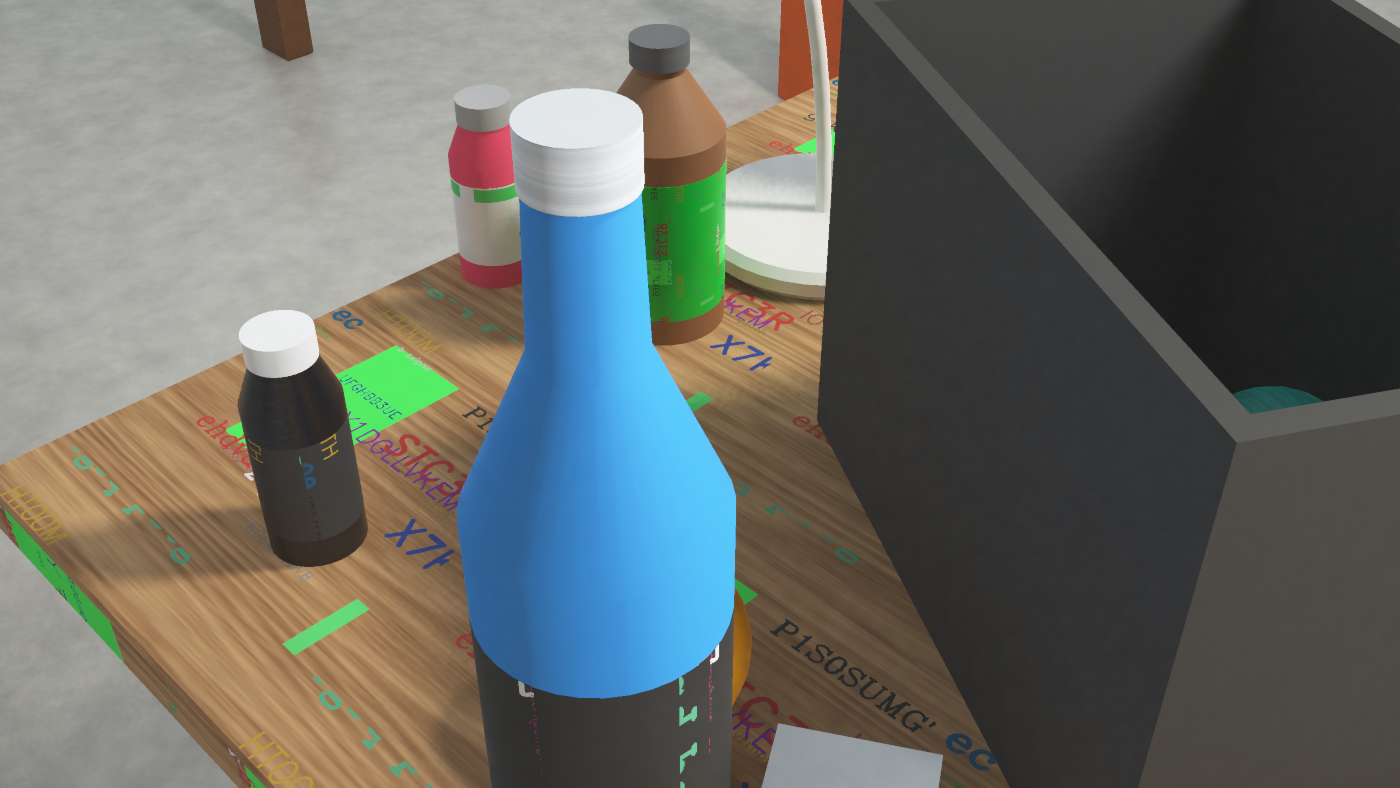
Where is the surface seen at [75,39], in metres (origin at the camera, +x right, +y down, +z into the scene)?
(-1.249, -0.709, 2.920)

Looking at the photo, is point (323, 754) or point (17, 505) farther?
point (17, 505)

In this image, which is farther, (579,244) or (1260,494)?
(1260,494)

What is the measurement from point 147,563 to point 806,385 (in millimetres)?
327

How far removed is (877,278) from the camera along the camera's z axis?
60.9 centimetres

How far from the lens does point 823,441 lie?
28.17 inches

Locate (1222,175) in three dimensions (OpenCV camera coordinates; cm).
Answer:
(24.6, -10.3, 68.7)

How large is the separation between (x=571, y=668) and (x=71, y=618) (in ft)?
4.735

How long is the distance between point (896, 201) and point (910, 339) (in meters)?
0.055

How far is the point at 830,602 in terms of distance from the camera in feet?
2.059

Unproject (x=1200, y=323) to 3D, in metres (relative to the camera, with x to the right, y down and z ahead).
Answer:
(0.249, -0.035, 0.725)

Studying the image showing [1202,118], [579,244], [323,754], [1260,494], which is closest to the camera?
[579,244]

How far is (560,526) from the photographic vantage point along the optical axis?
1.193ft

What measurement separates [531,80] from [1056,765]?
95.29 inches

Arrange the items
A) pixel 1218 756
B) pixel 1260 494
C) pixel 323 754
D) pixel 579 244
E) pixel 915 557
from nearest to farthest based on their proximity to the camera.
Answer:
1. pixel 579 244
2. pixel 1260 494
3. pixel 1218 756
4. pixel 323 754
5. pixel 915 557

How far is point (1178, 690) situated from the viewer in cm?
42.2

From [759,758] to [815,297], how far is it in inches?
12.51

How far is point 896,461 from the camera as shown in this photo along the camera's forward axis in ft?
2.035

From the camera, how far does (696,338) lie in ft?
2.572

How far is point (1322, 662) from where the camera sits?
432 millimetres

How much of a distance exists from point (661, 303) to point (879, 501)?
17.8cm

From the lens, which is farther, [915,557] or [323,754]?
[915,557]

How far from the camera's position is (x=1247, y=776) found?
0.459 meters
